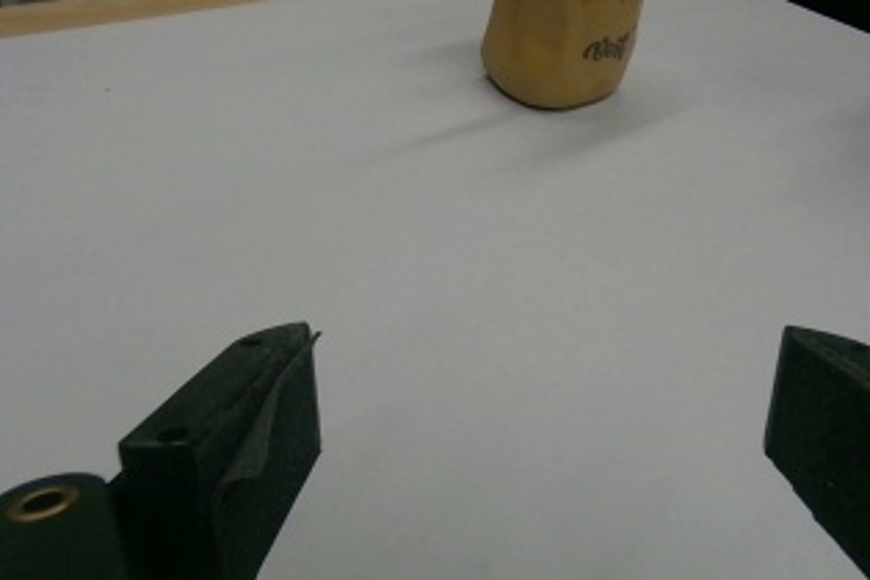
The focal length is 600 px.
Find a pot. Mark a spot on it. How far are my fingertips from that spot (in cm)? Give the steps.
Where the fingertips would meet: at (534, 371), depth ≈ 11.4 cm
Pot: at (562, 51), depth ≈ 30.2 cm
Ahead = object depth - fingertip depth = 30.2 - 11.4 = 18.8 cm
Right of the fingertips ≈ 3.0 cm
Down from the fingertips ≈ -15.0 cm
Straight-line distance = √(ahead² + right² + down²) = √(18.8² + 3.0² + (-15.0)²) = 24.2 cm
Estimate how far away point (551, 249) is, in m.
0.25
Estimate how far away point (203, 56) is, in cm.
32.6
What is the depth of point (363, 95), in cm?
31.8
